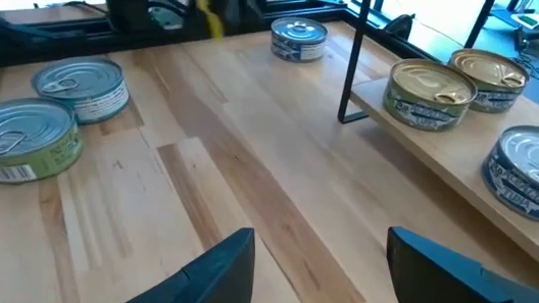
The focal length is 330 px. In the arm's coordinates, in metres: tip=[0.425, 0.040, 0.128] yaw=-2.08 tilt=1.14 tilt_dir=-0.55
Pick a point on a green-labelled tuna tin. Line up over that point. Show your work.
Green-labelled tuna tin: pixel (20, 139)
Spot straight below the gripper: below the picture
Error right in the picture ≈ -0.234 m
Error up in the picture ≈ 0.158 m
Picture right, in the arm's axes = (cos(yaw), sin(yaw)) = (cos(-2.08), sin(-2.08)) = (-0.487, -0.873)
Picture up, in the arm's axes = (-sin(yaw), cos(yaw)) = (0.873, -0.487)
Move = error right * picture right + error up * picture up = -0.234 * (-0.487, -0.873) + 0.158 * (0.873, -0.487) = (0.252, 0.127) m
Target = tip + move = (0.425, 0.040) + (0.252, 0.127) = (0.677, 0.167) m
Length of the move = sqrt(0.252^2 + 0.127^2) = 0.282 m
Lined up before moving (within 0.02 m)? 0.282 >= 0.02, so no
